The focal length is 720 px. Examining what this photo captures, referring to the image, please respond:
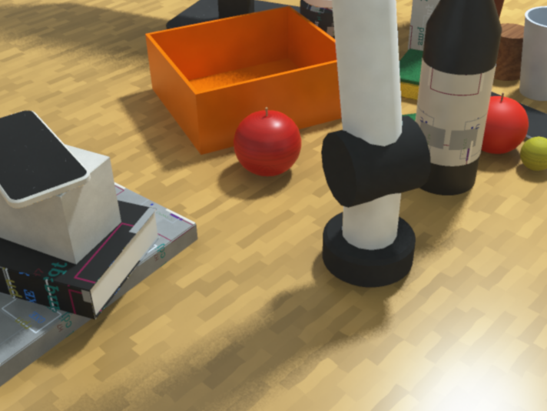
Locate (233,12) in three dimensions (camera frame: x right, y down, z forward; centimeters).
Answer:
(-6.7, -31.9, 119.6)

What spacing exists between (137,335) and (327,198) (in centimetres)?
27.8

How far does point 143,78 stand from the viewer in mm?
1075

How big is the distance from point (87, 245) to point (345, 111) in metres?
0.26

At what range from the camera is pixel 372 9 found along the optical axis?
588 mm

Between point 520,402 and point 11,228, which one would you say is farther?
point 11,228

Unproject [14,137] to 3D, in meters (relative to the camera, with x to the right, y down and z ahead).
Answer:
(-0.239, -0.063, 0.669)

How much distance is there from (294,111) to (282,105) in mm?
22

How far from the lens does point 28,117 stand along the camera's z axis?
699 millimetres

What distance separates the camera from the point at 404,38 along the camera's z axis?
117.4 cm

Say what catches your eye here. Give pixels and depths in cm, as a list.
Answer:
- ball (538, 153): 83.4 cm
- phone (24, 158): 63.9 cm
- bin (242, 61): 108.1 cm

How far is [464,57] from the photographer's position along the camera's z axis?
0.72 meters

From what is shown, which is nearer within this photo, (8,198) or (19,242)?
(8,198)

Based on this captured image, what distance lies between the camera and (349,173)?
0.63 meters

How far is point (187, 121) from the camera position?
919 millimetres

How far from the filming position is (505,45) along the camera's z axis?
101.8 cm

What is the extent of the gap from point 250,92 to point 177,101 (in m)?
0.11
